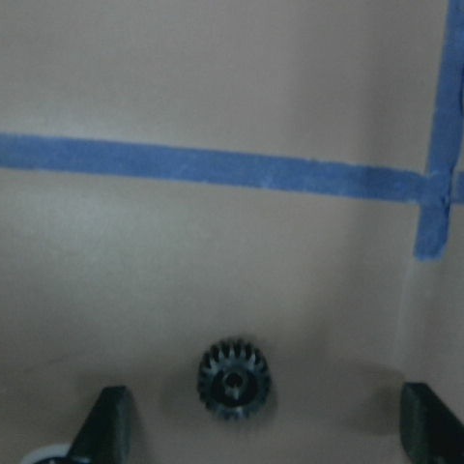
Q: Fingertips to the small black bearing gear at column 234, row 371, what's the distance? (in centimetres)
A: 3.1
